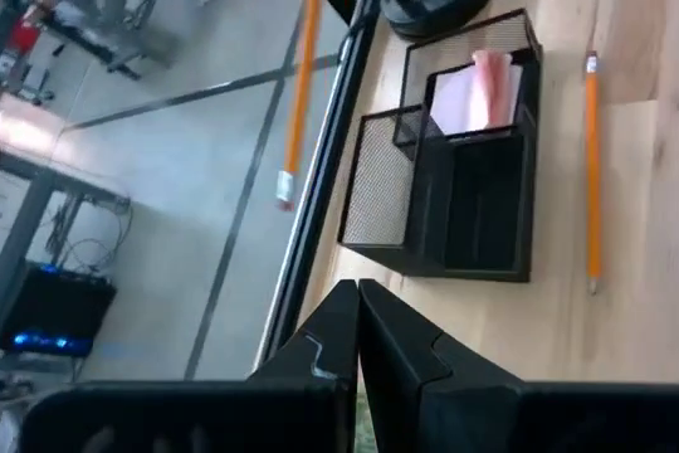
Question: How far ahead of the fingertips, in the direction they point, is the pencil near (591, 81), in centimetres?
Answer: 23.3

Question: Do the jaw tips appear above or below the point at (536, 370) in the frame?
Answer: above

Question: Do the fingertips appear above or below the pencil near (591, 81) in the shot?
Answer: below

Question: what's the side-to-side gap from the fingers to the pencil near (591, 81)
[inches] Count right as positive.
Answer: +7.5

